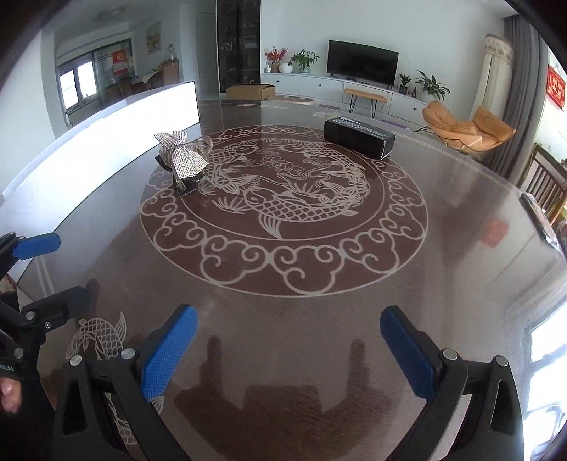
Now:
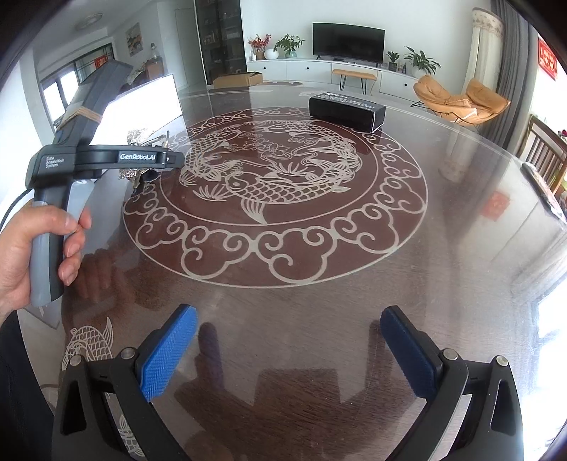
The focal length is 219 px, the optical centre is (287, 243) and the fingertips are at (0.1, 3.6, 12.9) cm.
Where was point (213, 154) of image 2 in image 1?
[231, 166]
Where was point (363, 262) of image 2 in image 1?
[366, 280]
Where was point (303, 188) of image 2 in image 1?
[316, 208]
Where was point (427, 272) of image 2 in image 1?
[422, 292]
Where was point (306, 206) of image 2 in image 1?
[318, 226]
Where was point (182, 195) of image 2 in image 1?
[201, 204]
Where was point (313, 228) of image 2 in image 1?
[323, 247]
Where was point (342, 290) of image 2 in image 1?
[347, 303]
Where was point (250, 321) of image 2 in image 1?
[263, 326]
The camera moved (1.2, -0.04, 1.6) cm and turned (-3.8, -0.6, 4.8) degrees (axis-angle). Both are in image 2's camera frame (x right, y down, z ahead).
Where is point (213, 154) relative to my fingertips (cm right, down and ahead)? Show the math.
Match in image 1: (231, 166)
Lens distortion: too large to triangulate
Estimated depth ≈ 23.4 cm
Right of the camera ≈ -8.8 cm
Down from the camera ≈ -10.7 cm
From the fingertips = (right, down, depth) − fingertips = (-8.8, -10.7, 23.4) − (0.1, 3.6, 12.9) = (-8.9, -14.3, 10.5) cm
Would the fingertips close on that exact spot? no
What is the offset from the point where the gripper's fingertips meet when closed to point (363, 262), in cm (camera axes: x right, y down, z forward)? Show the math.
Match in image 1: (366, 280)
Lens distortion: small
Without the rotation = (366, 280) rotated by (3.8, 0.6, -4.8) degrees = (370, 259)
Disparity in x = 370 − 363 = 7 px, too small to triangulate
Estimated depth ≈ 13.7 cm
Right of the camera ≈ 5.0 cm
Down from the camera ≈ 1.2 cm
From the fingertips = (right, down, depth) − fingertips = (5.0, 1.2, 13.7) − (0.1, 3.6, 12.9) = (4.9, -2.4, 0.8) cm
Would the fingertips close on that exact spot? no
